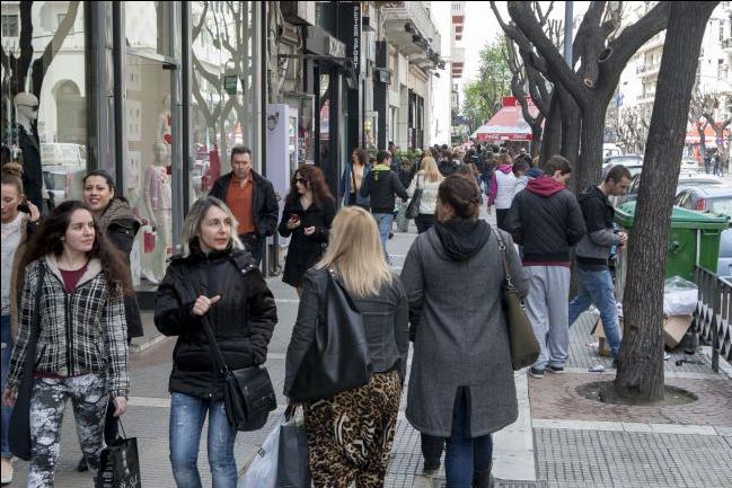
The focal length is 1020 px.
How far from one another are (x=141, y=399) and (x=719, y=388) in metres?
4.57

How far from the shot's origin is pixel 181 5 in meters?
11.4

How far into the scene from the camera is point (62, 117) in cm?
880

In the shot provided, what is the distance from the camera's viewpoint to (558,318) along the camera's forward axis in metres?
8.35

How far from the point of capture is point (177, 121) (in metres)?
11.4

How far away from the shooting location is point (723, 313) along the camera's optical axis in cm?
885

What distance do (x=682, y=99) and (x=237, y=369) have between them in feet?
14.4

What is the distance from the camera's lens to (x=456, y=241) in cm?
488

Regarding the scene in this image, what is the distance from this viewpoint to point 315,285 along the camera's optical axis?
15.1 feet

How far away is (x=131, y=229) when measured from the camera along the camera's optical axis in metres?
6.73

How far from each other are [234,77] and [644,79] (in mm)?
64593

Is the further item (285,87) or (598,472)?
(285,87)

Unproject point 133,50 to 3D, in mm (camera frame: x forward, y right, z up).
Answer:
(10000, -2289, 1911)

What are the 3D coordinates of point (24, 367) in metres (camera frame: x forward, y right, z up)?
(4.66, -1.57, -0.57)

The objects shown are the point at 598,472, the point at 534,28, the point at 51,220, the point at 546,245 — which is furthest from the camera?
the point at 534,28

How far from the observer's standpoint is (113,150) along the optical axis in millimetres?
9414

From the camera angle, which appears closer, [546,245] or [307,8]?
[546,245]

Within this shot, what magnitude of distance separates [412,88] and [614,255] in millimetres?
35372

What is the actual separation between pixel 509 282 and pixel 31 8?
5.26m

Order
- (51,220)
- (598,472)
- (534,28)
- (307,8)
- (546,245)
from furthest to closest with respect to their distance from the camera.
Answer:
(307,8), (534,28), (546,245), (598,472), (51,220)

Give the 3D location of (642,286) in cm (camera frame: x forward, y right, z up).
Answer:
(773, 210, -33)

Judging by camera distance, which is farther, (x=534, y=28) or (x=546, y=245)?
(x=534, y=28)

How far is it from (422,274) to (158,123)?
6.64 metres
